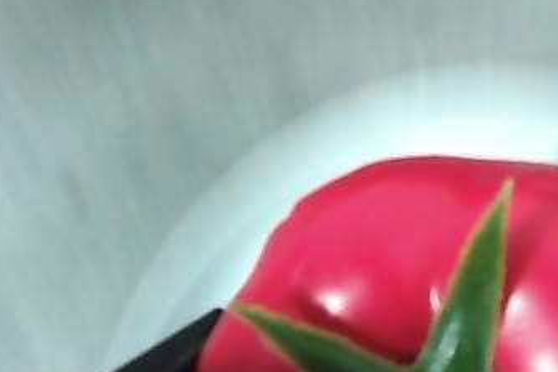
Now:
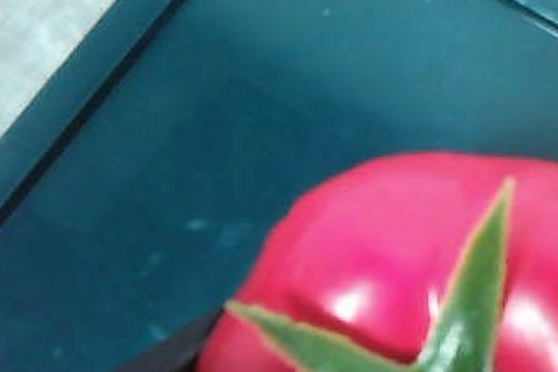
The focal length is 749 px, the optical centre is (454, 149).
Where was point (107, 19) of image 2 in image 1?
out of view
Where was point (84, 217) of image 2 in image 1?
out of view
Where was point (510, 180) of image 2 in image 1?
moved
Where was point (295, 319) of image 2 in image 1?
moved
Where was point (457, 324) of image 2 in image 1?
moved
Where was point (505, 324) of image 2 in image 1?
moved
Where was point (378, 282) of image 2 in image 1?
moved
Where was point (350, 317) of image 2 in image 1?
moved
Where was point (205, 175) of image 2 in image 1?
out of view
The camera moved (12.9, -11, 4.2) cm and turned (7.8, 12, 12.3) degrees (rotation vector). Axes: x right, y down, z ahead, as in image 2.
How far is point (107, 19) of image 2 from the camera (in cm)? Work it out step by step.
Same point in image 1: out of view, so can't triangulate
Depth ≈ 18.4 cm
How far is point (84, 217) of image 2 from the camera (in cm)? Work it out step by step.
Same point in image 1: out of view, so can't triangulate
Depth ≈ 17.3 cm
